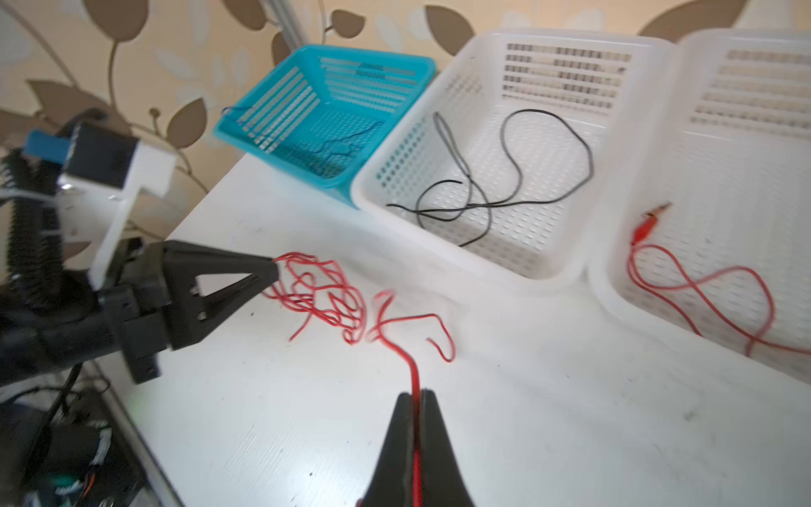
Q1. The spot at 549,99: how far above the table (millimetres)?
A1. Its height is 25 millimeters.

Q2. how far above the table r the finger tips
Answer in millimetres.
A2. The tips are 234 millimeters up.

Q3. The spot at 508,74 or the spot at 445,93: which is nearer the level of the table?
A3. The spot at 508,74 is lower.

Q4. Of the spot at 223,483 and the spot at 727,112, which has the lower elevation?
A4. It's the spot at 223,483.

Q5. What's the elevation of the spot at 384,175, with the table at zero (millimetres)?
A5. It's 85 millimeters up.

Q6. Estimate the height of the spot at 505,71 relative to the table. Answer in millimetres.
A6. It's 54 millimeters up.

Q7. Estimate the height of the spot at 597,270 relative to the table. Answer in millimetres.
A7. It's 109 millimeters up.

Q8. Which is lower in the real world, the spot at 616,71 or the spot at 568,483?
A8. The spot at 568,483 is lower.

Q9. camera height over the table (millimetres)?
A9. It's 337 millimeters up.

